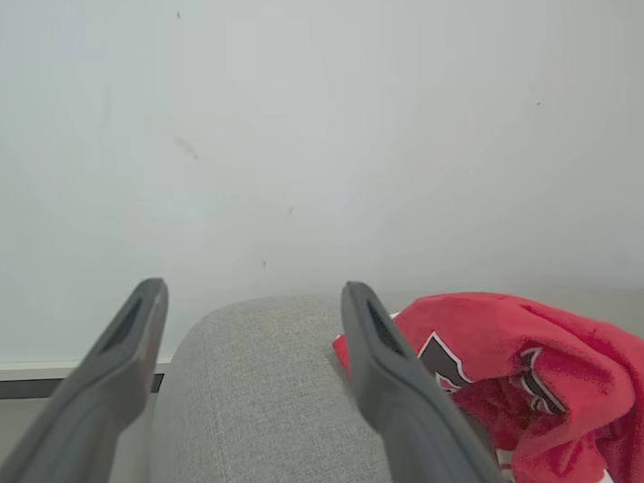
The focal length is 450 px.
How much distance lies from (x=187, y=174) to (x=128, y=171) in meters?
0.08

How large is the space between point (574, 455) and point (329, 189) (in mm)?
524

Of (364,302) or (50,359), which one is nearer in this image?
(364,302)

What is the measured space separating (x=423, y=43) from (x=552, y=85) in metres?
0.24

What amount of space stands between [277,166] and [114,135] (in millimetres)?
229

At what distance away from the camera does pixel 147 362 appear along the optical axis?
3.36 inches

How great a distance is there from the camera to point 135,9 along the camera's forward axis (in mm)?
509

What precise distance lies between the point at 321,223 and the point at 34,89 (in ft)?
1.43

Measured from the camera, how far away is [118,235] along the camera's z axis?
2.012 ft

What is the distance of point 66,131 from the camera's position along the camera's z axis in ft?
1.76

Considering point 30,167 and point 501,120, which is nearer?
point 30,167

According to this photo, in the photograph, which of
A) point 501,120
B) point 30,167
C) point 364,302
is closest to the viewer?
point 364,302

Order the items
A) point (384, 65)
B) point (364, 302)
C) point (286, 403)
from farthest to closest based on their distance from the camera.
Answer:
point (384, 65), point (286, 403), point (364, 302)

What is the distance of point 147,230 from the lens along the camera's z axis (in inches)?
24.62

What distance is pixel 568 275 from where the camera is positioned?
3.089 ft

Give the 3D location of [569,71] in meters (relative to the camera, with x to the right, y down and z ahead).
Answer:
(0.377, -0.261, 0.737)

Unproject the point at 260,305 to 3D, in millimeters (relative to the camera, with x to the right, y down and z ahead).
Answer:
(-64, 65, 449)

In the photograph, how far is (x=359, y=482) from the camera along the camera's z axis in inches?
10.44

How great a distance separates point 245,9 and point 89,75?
20.9 centimetres

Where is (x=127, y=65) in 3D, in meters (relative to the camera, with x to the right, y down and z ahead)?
(-0.240, -0.219, 0.531)

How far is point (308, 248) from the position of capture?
2.382 feet

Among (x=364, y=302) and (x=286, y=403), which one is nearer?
(x=364, y=302)

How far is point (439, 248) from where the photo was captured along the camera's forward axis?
81.0cm
